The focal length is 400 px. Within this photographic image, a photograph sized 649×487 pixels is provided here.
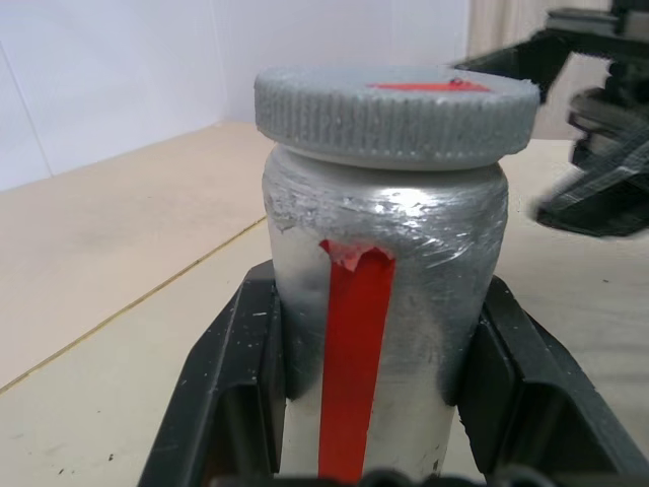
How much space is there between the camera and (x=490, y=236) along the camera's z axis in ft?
0.202

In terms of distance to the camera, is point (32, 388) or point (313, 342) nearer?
point (313, 342)

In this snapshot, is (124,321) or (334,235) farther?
(124,321)

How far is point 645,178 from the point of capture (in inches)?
2.91

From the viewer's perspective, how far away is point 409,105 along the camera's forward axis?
5.3 cm

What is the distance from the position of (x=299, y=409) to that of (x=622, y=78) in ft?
0.503

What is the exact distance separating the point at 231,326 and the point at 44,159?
650mm

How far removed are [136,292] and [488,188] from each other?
28.8 cm

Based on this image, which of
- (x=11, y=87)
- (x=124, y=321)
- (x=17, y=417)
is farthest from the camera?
(x=11, y=87)

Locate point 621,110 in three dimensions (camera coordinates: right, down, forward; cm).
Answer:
(10.4, -4.8, 13.8)

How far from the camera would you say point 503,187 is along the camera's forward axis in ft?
0.205

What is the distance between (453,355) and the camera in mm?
69

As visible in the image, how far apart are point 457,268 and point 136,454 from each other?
178 mm

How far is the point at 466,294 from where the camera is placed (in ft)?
0.207

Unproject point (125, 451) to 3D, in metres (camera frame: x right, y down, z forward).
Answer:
(-0.089, 0.092, 0.175)

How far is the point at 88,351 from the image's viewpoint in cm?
24.1

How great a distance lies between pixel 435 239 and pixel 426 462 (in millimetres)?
53

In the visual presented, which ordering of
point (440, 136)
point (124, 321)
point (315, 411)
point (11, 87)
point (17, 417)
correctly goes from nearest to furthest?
point (440, 136) < point (315, 411) < point (17, 417) < point (124, 321) < point (11, 87)

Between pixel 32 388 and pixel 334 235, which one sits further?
pixel 32 388

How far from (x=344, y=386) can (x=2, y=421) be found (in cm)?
21.9

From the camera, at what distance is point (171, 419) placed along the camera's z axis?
58 millimetres

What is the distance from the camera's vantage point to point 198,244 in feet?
1.169

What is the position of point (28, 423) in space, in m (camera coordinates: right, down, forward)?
(-0.146, 0.088, 0.195)
